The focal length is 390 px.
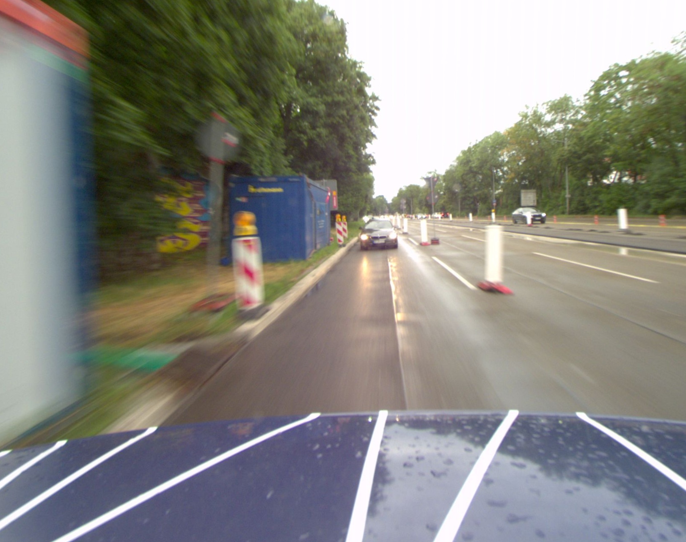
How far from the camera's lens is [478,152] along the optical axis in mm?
64552

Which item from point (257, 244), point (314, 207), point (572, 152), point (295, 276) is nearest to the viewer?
point (295, 276)

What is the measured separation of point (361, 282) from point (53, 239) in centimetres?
766

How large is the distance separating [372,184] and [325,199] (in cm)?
3547

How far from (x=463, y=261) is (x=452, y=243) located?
7.16 meters

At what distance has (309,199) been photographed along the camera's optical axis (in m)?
13.1

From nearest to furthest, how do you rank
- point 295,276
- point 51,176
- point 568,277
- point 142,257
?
1. point 51,176
2. point 142,257
3. point 568,277
4. point 295,276

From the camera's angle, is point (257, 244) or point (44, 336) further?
point (257, 244)

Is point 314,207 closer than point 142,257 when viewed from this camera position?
No

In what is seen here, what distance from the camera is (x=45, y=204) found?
8.88 feet

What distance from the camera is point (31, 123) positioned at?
2.57m

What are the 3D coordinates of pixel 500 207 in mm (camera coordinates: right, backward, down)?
(32020, -73557, -12626)

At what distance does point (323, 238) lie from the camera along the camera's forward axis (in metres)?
15.7

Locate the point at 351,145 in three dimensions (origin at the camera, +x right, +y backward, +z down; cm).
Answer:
(93, -3721, -1245)

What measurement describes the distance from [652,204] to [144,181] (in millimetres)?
40323

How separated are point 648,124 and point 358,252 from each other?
27148mm

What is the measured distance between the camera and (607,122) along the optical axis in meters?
33.1

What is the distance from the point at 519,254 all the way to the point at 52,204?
44.8 feet

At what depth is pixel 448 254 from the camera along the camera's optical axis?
14900 millimetres

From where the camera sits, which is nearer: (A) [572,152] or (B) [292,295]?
(B) [292,295]

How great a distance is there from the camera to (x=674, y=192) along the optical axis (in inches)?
1116

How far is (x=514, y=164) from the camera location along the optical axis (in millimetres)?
52976

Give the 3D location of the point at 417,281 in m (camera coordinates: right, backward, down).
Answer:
(1.89, -9.55, 0.25)
